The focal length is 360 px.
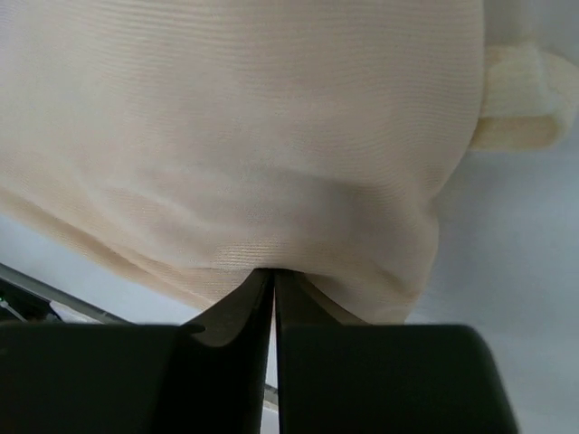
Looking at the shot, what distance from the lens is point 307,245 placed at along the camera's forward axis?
0.414 feet

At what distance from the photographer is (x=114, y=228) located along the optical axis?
172mm

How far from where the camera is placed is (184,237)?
0.151 m

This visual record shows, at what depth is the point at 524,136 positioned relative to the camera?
8.7 cm

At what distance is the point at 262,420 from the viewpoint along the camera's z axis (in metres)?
0.085

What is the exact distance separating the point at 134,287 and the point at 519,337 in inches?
9.86

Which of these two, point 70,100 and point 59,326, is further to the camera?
point 70,100

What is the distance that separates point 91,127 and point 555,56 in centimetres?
14.8

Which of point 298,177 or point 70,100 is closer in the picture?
point 298,177

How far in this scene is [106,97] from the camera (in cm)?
12.2

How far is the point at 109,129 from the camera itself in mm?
133

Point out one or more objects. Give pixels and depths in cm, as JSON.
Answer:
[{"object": "trousers", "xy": [235, 136], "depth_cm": 11.0}]

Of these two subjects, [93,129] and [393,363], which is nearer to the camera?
[393,363]

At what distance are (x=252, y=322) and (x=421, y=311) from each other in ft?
0.316

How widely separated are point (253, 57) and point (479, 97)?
5.7 centimetres

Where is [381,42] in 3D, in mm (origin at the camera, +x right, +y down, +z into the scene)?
(21, -41, 81)

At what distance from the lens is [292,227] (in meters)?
0.125

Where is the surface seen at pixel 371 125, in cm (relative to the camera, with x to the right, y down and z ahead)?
(2.1, -2.6, 9.3)
